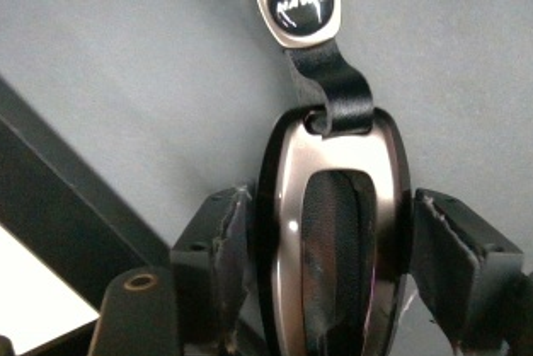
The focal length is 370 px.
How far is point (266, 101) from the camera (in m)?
0.105
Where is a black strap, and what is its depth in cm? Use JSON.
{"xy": [331, 84], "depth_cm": 7.5}
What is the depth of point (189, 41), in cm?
10.0
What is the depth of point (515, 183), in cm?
11.9
